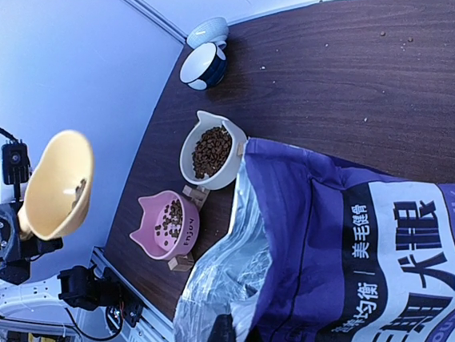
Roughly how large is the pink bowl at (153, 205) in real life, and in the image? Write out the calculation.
Physical size ≈ 12.7 cm
Edges: (157, 259), (174, 192)
Apparent size = √((174 − 157)² + (259 − 192)²) = 69 px
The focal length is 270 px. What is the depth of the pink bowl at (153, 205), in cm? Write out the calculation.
Distance = focal length × physical size / apparent size = 270 × 12.7 / 69 = 49.7 cm
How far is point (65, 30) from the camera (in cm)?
56.4
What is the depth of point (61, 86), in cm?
59.4
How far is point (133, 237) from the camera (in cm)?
48.5
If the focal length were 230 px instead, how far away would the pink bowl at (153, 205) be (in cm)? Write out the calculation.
Distance = focal length × physical size / apparent size = 230 × 12.7 / 69 = 42.3 cm
